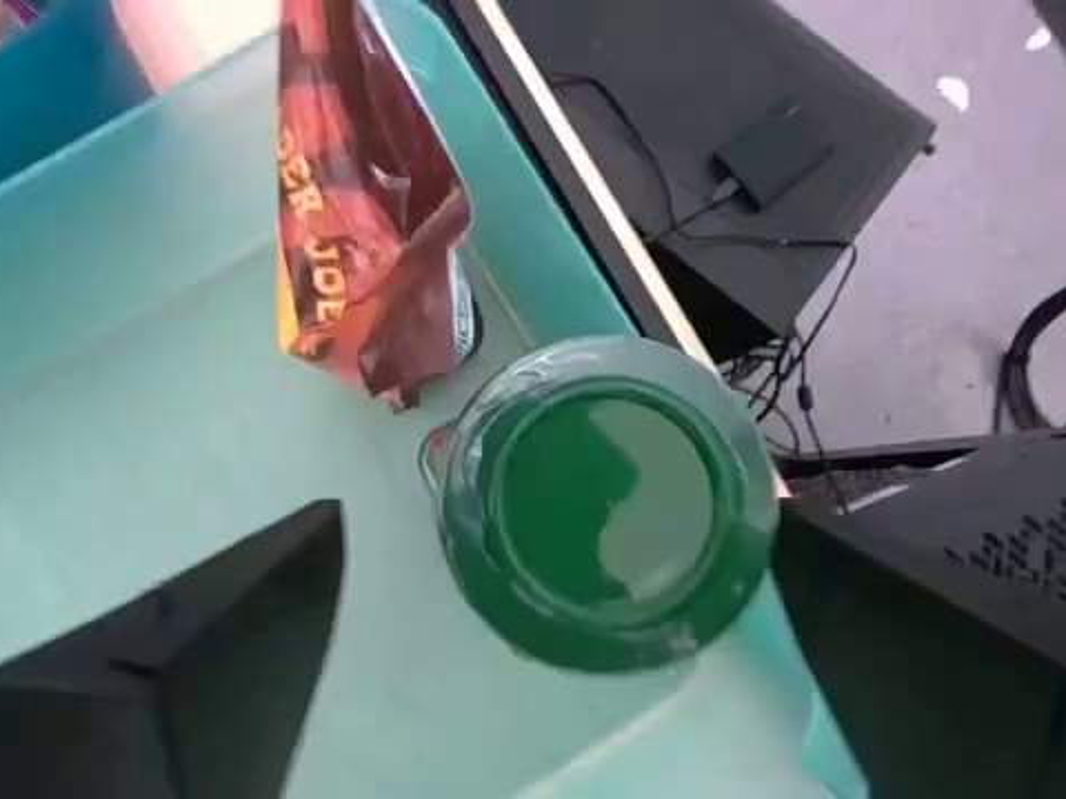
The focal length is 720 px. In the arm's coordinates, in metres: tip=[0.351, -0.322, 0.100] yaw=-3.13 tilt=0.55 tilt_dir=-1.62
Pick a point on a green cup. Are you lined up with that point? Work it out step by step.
Green cup: pixel (614, 529)
Where the gripper would land: (556, 528)
Offset right in the image ~ 0.005 m
Offset up in the image ~ -0.001 m
Image right, in the arm's axes = (cos(yaw), sin(yaw)) = (cos(-3.13), sin(-3.13)) = (-1.000, -0.012)
Image up, in the arm's axes = (-sin(yaw), cos(yaw)) = (0.012, -1.000)
Move = offset right * image right + offset up * image up = 0.005 * (-1.000, -0.012) + (-0.001) * (0.012, -1.000) = (-0.005, 0.001) m
New position = tip + move = (0.351, -0.322) + (-0.005, 0.001) = (0.346, -0.321) m
Distance to move = sqrt((-0.005)**2 + 0.001**2) = 0.005 m
Lined up (within 0.02 m)? 0.005 < 0.02, so yes
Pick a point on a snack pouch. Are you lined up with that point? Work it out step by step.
Snack pouch: pixel (354, 211)
Where the gripper would land: (556, 528)
Offset right in the image ~ -0.029 m
Offset up in the image ~ 0.037 m
Image right, in the arm's axes = (cos(yaw), sin(yaw)) = (cos(-3.13), sin(-3.13)) = (-1.000, -0.012)
Image up, in the arm's axes = (-sin(yaw), cos(yaw)) = (0.012, -1.000)
Move = offset right * image right + offset up * image up = -0.029 * (-1.000, -0.012) + 0.037 * (0.012, -1.000) = (0.029, -0.037) m
New position = tip + move = (0.351, -0.322) + (0.029, -0.037) = (0.380, -0.359) m
Distance to move = sqrt(0.029**2 + (-0.037)**2) = 0.047 m
Lined up (within 0.02 m)? 0.047 >= 0.02, so no
